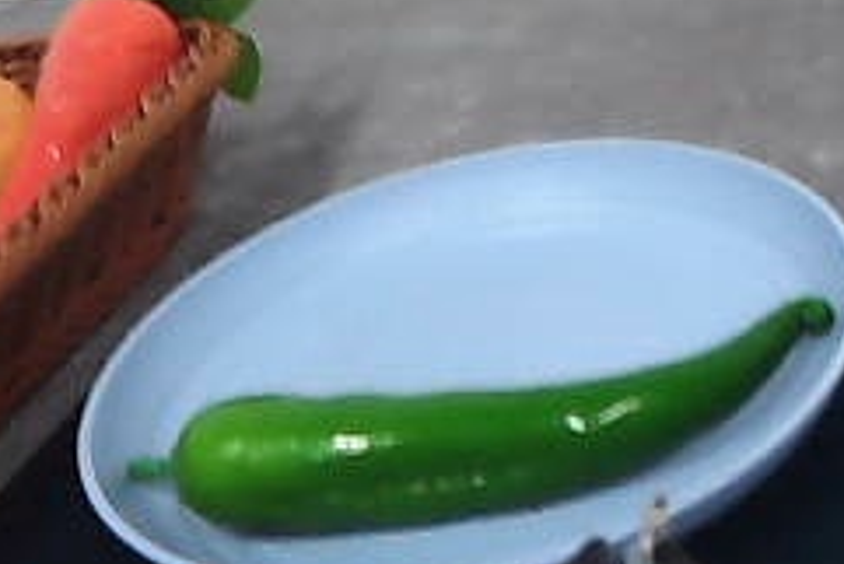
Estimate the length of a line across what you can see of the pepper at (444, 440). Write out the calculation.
True span: about 13.8 cm
Opposite edges: (176, 487), (763, 385)
Apparent span = sqrt((763 - 176)^2 + (487 - 385)^2) = 596 px
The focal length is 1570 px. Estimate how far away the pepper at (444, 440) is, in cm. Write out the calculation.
Depth = focal length * true span / apparent span = 1570 * 13.8 / 596 = 36.4 cm
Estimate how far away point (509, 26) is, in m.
0.671
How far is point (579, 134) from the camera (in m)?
0.561
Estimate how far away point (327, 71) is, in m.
0.661
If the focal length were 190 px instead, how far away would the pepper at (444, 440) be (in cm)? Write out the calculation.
Depth = focal length * true span / apparent span = 190 * 13.8 / 596 = 4.4 cm
